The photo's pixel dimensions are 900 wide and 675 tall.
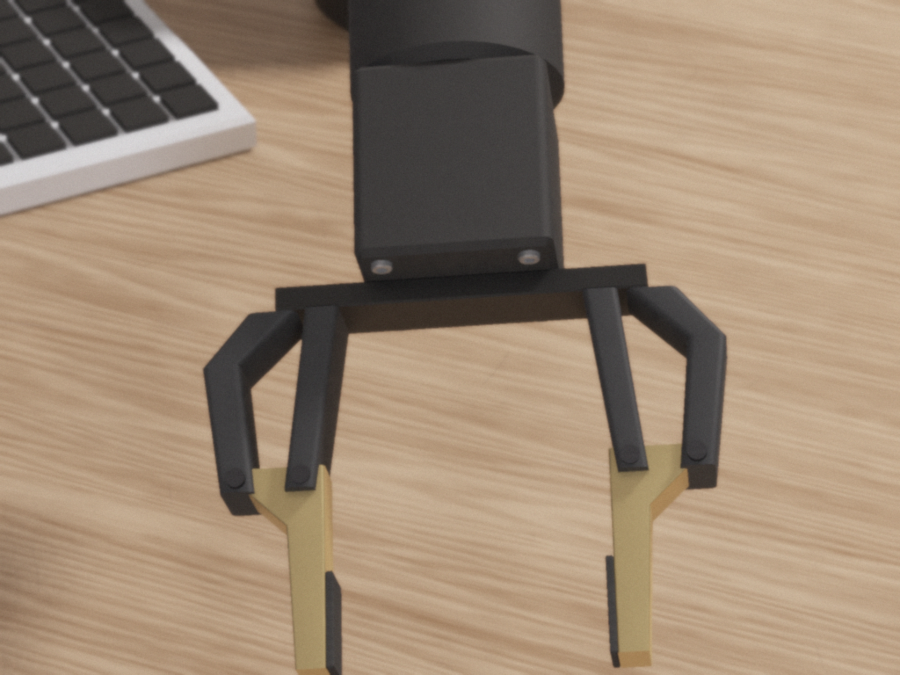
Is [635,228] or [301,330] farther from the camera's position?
[635,228]

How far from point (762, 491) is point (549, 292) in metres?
0.19

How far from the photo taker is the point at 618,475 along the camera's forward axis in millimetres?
609

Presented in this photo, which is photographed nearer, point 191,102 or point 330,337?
point 330,337

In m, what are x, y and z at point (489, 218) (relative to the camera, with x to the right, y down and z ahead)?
(0.009, -0.027, 0.618)

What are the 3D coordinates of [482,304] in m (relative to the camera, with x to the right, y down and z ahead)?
(0.008, -0.008, 0.631)

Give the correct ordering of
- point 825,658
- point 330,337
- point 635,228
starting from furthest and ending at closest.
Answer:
point 635,228 → point 825,658 → point 330,337

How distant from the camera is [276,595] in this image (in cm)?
75.6

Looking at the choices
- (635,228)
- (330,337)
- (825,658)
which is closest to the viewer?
(330,337)

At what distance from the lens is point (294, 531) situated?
0.61 meters

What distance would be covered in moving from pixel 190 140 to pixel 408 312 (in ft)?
1.04

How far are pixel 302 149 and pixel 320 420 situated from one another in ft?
1.13

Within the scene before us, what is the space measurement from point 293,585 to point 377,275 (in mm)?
75

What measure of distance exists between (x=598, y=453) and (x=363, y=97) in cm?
20.9

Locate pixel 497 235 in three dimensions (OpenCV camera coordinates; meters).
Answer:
(0.011, -0.023, 0.616)

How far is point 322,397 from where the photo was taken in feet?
2.04

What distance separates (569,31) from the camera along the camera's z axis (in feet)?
3.36

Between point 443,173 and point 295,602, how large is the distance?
0.10 m

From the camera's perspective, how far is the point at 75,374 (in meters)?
0.84

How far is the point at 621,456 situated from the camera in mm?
607

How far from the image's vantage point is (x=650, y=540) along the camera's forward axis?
60.5 centimetres

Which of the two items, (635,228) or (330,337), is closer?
(330,337)

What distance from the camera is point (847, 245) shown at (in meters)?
0.90
